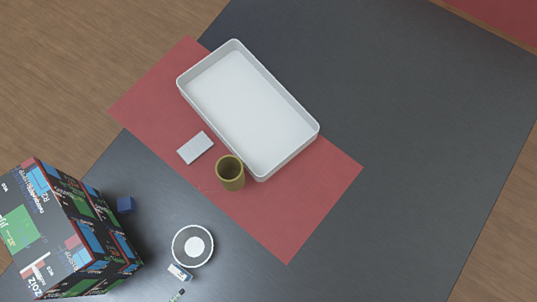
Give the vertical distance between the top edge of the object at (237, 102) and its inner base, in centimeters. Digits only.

4.3

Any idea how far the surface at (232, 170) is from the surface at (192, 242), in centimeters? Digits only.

16.6

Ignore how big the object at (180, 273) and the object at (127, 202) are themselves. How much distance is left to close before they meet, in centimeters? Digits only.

14.3

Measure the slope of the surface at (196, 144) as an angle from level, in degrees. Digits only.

0

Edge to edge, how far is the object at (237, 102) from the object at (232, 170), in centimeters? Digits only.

0.9

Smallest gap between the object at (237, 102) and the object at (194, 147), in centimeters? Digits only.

1.7

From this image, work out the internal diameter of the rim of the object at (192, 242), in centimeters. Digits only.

7.6

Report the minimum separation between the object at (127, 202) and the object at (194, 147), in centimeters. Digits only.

12.8

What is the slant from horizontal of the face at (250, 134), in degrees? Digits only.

0

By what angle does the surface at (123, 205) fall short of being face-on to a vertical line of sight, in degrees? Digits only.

1

